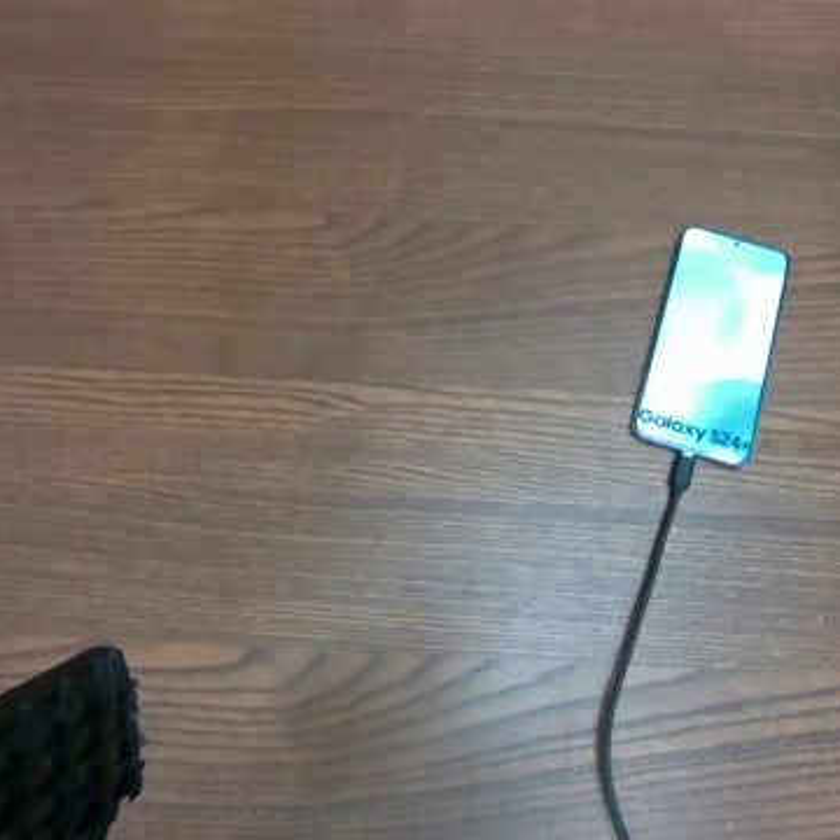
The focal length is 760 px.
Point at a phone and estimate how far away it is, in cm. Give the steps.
Pixel: (698, 404)
Endpoints: (657, 331), (768, 360)
Size in the image = sqrt((768 - 657)^2 + (360 - 331)^2) = 115 px
Real size: about 7.4 cm
Depth = focal length * real size / size in the image = 760 * 7.4 / 115 = 48.9 cm
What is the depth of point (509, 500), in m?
0.459
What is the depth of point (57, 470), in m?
0.450
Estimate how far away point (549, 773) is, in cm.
41.3
